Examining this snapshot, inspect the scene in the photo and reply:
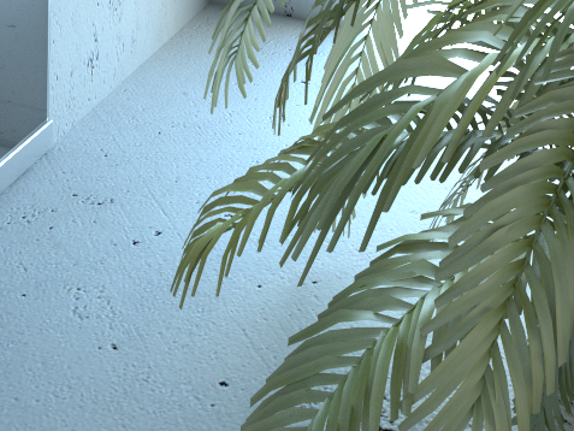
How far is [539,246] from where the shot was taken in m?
0.88

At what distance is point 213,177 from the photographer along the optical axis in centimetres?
196

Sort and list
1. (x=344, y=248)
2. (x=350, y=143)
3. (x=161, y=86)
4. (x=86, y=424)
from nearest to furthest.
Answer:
(x=350, y=143), (x=86, y=424), (x=344, y=248), (x=161, y=86)

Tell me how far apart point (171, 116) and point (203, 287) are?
64 cm

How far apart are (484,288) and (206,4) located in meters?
2.11

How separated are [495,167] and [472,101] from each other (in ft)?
0.50

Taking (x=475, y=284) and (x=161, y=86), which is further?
(x=161, y=86)

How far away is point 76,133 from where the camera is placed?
6.76ft

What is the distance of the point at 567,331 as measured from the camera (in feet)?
2.83

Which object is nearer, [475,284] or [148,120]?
[475,284]

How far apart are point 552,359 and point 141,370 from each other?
716 mm

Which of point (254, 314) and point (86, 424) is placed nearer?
point (86, 424)

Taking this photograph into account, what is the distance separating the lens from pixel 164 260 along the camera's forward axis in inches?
66.6

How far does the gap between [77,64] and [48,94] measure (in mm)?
130

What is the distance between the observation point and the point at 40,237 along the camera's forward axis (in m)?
1.71

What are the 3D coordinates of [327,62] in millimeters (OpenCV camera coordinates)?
(59, -222, 1543)

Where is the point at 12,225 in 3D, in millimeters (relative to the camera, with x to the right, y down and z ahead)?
(-451, 17, 1729)

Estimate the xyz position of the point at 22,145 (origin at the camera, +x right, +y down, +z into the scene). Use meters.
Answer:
(-0.47, -0.12, 1.86)

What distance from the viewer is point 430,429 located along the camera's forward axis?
2.83 ft

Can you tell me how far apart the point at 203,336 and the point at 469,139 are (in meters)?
0.59

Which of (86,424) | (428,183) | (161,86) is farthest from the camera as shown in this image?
(161,86)

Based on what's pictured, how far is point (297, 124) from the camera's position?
7.27 ft

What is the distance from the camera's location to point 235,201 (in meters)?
1.14
